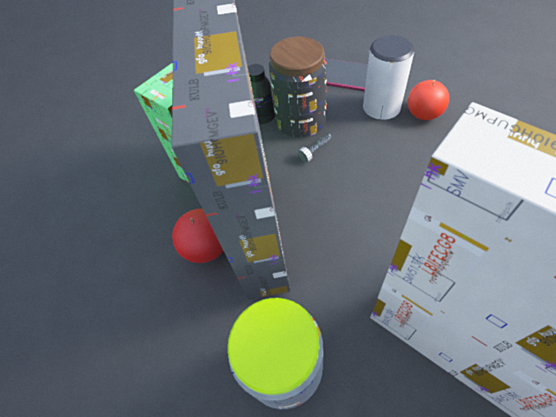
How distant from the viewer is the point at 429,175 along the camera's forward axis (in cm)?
20.0

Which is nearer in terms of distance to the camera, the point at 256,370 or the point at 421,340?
the point at 256,370

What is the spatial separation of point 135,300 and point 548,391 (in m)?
0.456

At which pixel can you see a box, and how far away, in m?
(224, 142), 0.232 m

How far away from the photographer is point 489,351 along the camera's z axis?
296mm

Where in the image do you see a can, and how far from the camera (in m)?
(387, 76), 0.543 m

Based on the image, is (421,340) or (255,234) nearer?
(255,234)

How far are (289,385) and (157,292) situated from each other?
0.254 meters

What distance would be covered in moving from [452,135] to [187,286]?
39.1 centimetres

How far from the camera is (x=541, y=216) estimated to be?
0.169 meters

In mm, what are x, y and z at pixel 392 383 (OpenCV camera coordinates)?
(128, 196, 393)

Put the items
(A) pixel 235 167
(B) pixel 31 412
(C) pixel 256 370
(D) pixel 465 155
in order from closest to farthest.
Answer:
1. (D) pixel 465 155
2. (A) pixel 235 167
3. (C) pixel 256 370
4. (B) pixel 31 412

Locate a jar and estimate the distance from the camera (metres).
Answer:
(299, 85), 0.520 metres

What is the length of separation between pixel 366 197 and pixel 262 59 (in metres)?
0.400

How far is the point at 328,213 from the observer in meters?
0.525

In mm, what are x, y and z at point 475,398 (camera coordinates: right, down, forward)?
(215, 206, 376)

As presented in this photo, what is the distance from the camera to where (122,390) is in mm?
423

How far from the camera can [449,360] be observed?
367 millimetres

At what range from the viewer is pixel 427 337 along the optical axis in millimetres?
362

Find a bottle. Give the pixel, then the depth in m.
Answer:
(261,94), 0.590 m

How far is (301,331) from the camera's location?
32.2 cm
